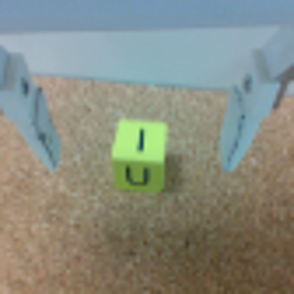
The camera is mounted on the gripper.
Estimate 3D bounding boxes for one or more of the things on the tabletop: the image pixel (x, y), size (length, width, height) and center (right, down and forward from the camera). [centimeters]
- yellow-green letter cube: [138, 148], [4.0, 3.5, 3.7], [-0.4, 0.6, 25.5] cm

